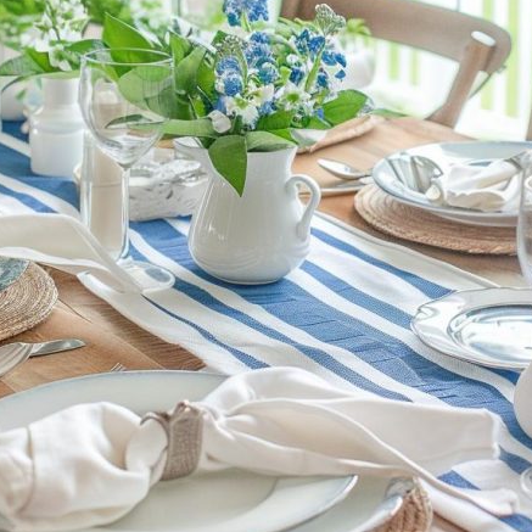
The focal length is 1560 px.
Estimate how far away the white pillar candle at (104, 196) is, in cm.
142.4
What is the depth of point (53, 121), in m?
1.696
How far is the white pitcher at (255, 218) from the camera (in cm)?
134.2
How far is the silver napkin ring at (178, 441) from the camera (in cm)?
90.0
